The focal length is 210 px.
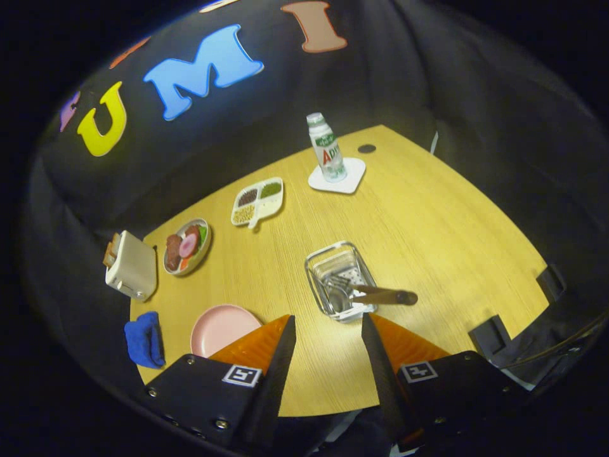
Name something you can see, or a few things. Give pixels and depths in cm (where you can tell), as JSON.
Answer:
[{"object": "divided tray", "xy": [258, 201], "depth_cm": 58.0}, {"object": "coaster", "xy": [337, 178], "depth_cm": 51.5}, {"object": "food plate", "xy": [187, 247], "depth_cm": 53.7}, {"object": "pink plate", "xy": [221, 327], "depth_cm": 35.0}, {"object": "desk", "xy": [424, 209], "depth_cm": 37.4}, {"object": "wire cutlery holder", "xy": [342, 279]}]

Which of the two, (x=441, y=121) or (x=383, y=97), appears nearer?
(x=441, y=121)

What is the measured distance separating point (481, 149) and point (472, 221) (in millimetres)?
275

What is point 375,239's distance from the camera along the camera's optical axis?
1.226 feet

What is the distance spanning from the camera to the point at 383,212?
0.410 metres

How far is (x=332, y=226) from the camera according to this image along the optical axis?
0.437 m

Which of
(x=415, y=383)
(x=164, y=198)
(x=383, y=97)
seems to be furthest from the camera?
(x=164, y=198)

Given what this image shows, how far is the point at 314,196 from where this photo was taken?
52.6 centimetres

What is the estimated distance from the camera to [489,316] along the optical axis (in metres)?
0.190

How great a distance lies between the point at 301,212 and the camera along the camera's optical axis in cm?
50.2

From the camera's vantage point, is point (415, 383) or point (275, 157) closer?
point (415, 383)

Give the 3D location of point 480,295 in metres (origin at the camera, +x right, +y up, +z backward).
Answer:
(0.272, -0.119, -0.221)

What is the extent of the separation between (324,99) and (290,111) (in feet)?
0.417

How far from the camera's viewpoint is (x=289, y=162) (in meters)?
0.714

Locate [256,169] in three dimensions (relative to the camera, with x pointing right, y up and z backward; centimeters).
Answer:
(-18.9, 25.9, -76.3)

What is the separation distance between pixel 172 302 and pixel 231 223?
31.6 cm

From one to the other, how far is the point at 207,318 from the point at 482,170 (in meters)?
0.793

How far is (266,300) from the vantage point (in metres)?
0.371
